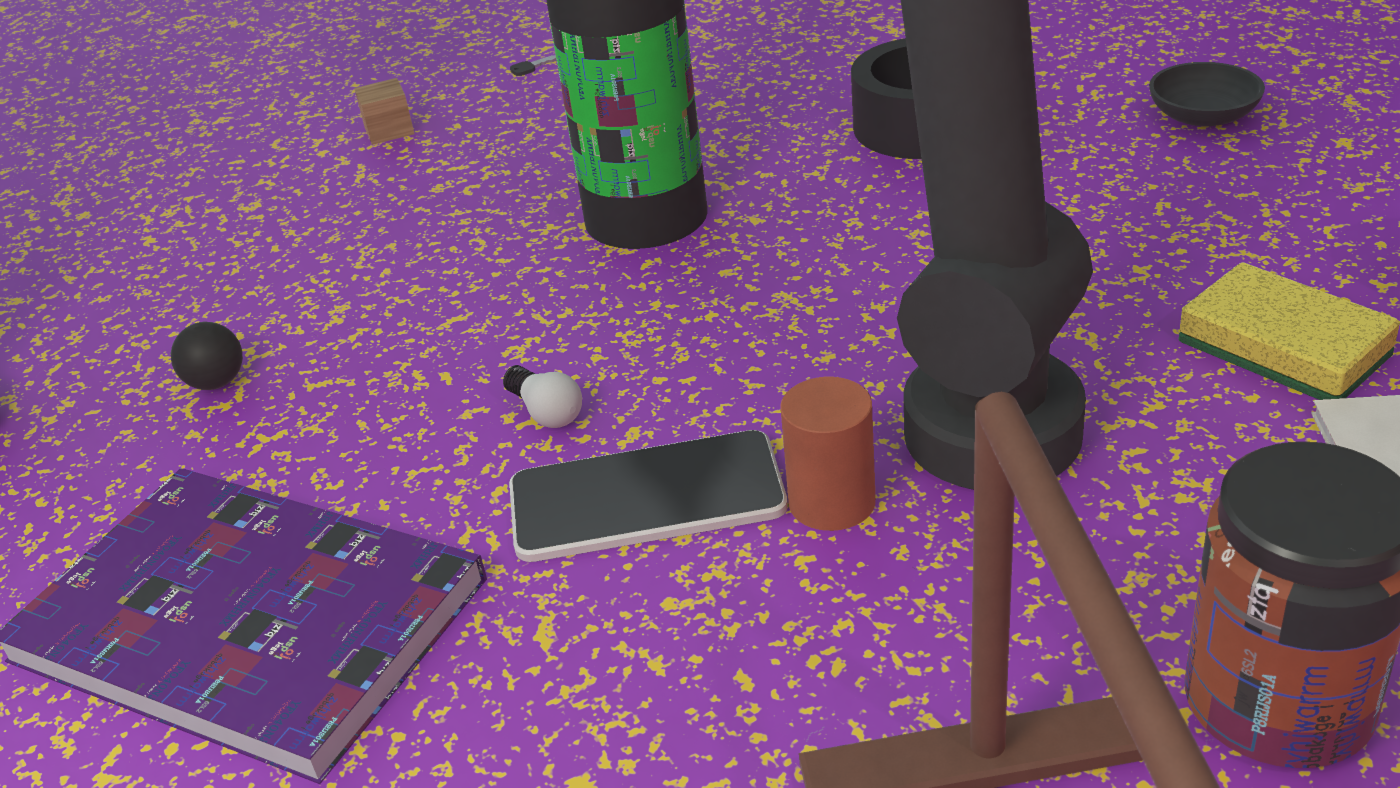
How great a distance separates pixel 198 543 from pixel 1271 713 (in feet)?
1.75

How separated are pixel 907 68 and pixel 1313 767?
2.156ft

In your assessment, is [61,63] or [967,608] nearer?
[967,608]

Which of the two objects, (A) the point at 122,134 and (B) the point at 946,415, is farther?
(A) the point at 122,134

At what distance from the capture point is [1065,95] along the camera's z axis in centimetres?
112.4

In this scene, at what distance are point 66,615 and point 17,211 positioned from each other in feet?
1.71

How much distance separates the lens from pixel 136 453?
88.0 cm

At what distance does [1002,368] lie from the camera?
727 millimetres

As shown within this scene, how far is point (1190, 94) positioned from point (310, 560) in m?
0.73

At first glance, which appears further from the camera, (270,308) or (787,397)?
(270,308)

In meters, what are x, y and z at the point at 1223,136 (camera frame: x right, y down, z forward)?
(0.374, -0.184, 1.050)

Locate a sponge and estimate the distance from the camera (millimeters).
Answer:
(1289, 332), 820 millimeters

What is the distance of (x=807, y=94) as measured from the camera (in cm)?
117.0

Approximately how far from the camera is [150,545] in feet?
2.57

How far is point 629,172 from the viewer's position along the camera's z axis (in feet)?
3.19

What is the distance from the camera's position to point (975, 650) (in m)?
0.59

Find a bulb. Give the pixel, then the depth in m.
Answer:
(545,395), 0.837 m

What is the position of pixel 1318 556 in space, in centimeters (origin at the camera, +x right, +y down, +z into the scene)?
(23.2, 6.1, 55.0)

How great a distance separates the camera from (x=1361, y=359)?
2.621ft
